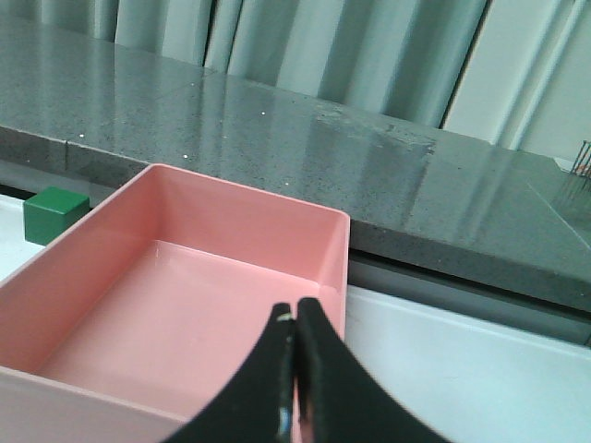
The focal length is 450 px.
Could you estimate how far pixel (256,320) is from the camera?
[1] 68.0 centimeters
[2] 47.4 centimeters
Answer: [2]
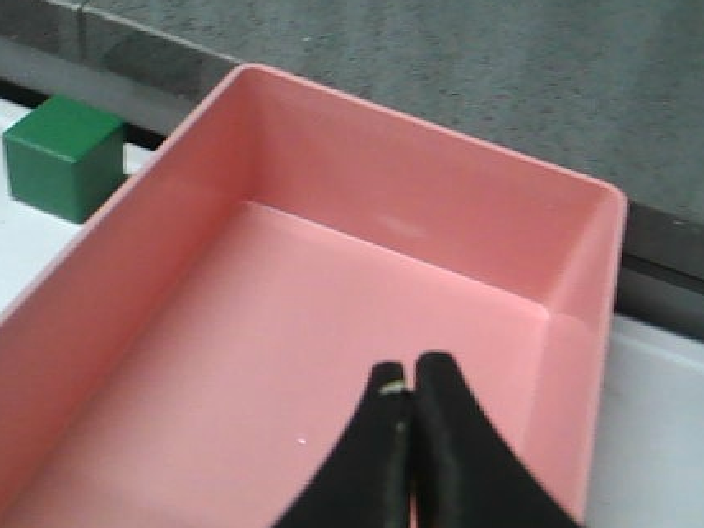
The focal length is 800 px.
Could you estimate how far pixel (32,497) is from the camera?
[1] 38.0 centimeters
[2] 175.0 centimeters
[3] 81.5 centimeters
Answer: [1]
